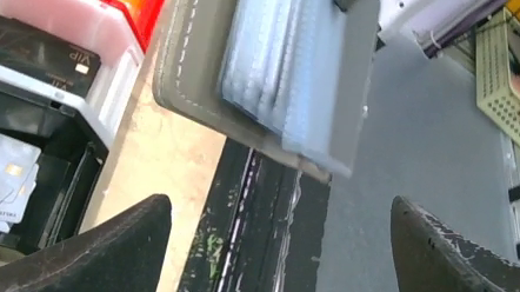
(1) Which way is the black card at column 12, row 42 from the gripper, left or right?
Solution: left
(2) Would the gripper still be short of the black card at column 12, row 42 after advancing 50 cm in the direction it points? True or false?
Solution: False
